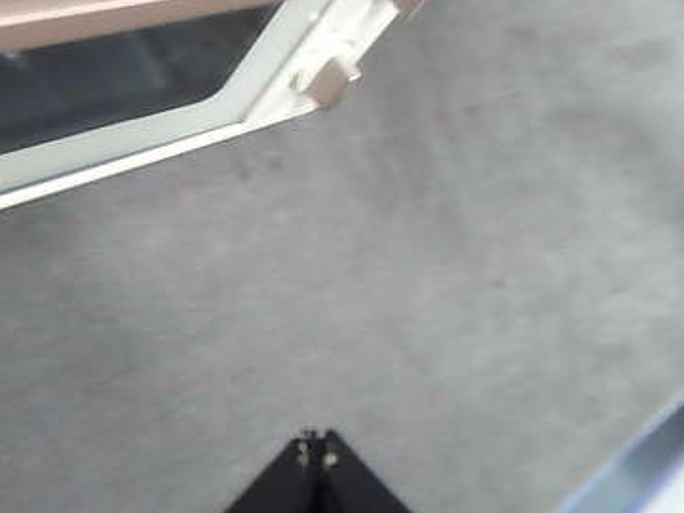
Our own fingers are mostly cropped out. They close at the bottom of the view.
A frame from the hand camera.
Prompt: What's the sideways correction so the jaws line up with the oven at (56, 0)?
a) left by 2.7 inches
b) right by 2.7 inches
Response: a)

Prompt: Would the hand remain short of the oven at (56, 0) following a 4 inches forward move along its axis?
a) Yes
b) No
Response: a)

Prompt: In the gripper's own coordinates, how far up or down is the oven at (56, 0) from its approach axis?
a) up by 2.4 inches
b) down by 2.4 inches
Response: a)

